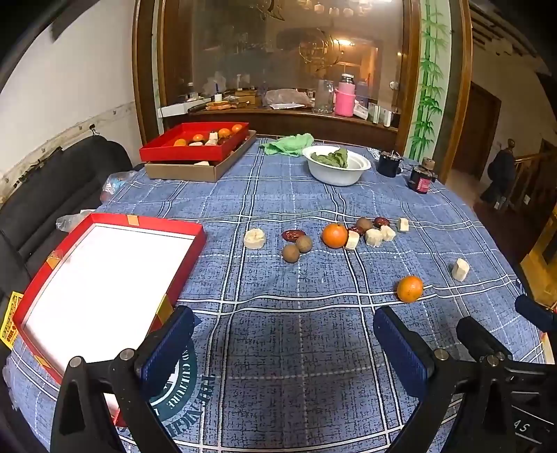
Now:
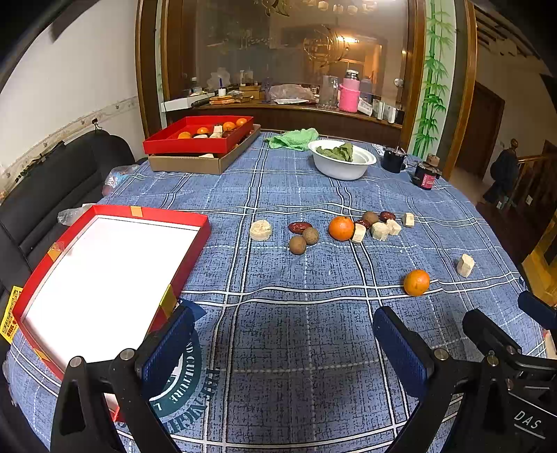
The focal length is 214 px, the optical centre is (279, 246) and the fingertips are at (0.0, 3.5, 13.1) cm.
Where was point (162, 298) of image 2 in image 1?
[158, 307]
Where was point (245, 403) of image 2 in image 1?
[239, 409]
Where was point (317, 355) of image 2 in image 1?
[309, 363]
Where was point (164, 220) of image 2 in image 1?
[160, 228]
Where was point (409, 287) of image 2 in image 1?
[403, 293]
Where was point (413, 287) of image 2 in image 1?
[406, 293]
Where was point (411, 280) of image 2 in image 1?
[404, 286]
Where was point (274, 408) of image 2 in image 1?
[267, 413]
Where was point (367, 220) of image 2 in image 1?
[361, 227]
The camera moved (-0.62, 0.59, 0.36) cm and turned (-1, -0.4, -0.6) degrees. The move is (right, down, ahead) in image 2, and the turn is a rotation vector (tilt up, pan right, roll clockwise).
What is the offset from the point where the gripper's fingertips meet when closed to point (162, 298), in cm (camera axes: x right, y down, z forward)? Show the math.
Match in image 1: (158, 307)
Lens distortion: too large to triangulate
Depth ≈ 17.7 cm
Right of the camera ≈ -11.1 cm
Down from the camera ≈ 4.9 cm
Offset = (right, down, depth) - fingertips = (-11.1, 4.9, 17.7) - (0.0, 3.5, 13.1) = (-11.1, 1.4, 4.6) cm
If I closed now, would that point be between the fingertips? no
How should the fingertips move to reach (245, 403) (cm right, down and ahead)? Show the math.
Match in image 1: (239, 409)
Lens distortion: too large to triangulate
Depth ≈ 13.9 cm
Right of the camera ≈ -2.8 cm
Down from the camera ≈ 12.8 cm
Offset = (right, down, depth) - fingertips = (-2.8, 12.8, 13.9) - (0.0, 3.5, 13.1) = (-2.8, 9.3, 0.8) cm
If I closed now, would that point be between the fingertips? no
